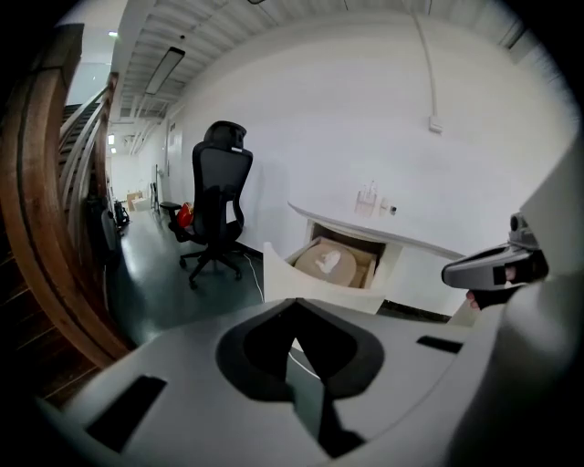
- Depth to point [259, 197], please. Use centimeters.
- about 118.1 centimeters
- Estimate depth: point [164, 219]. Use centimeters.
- about 210.9 centimeters
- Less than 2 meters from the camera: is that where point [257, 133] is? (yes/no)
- yes
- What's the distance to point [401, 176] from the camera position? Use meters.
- about 0.658 meters
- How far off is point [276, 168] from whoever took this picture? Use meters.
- about 1.025 meters
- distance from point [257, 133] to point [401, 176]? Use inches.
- about 44.9 inches
